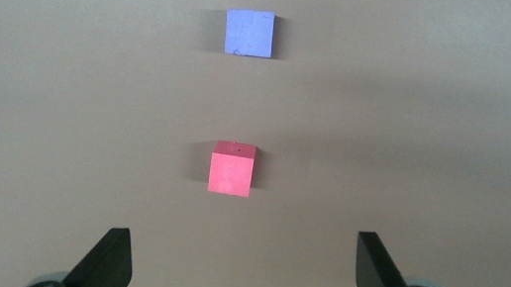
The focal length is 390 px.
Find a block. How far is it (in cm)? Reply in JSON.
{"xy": [233, 157], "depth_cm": 54.4}
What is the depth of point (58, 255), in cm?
64.3
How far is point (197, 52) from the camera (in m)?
0.571
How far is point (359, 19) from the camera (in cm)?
56.0
